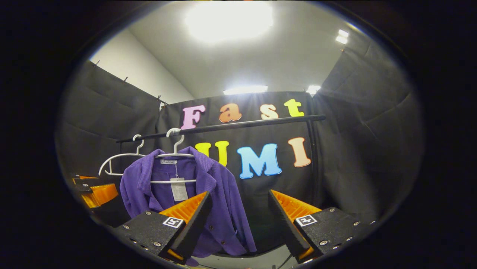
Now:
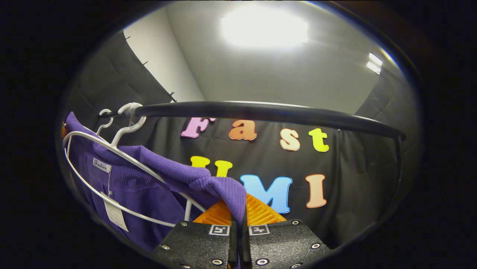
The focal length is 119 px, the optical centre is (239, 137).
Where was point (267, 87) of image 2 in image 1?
[241, 67]
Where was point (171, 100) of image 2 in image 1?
[160, 102]
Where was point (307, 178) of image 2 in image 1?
[289, 142]
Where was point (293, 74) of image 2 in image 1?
[264, 51]
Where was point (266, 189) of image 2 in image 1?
[258, 156]
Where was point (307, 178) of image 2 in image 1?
[289, 141]
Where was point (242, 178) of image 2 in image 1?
[238, 151]
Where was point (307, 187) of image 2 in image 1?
[291, 150]
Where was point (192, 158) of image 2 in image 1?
[196, 145]
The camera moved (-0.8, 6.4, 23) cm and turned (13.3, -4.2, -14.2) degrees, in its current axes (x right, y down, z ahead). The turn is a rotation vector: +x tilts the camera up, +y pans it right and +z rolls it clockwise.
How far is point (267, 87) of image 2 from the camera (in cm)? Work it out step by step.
Match in image 1: (241, 67)
Lens distortion: too large to triangulate
Depth ≈ 221.2 cm
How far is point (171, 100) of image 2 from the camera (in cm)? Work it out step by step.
Match in image 1: (160, 102)
Lens distortion: too large to triangulate
Depth ≈ 126.0 cm
